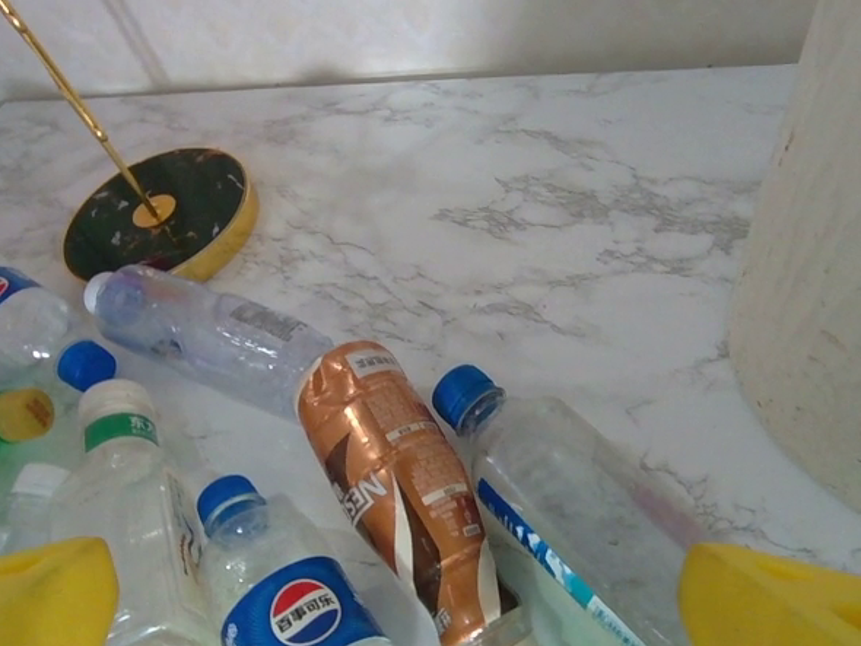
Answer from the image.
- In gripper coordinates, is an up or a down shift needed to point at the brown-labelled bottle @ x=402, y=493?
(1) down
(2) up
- (1)
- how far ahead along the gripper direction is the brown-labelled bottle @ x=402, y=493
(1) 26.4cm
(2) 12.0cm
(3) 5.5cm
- (2)
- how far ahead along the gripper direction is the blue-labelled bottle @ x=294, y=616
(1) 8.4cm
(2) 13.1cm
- (1)
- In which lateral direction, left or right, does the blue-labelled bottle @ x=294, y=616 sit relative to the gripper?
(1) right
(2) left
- (2)
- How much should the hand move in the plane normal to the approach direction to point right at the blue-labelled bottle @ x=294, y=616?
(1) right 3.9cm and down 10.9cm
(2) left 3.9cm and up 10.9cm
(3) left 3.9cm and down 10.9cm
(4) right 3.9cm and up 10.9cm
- (3)
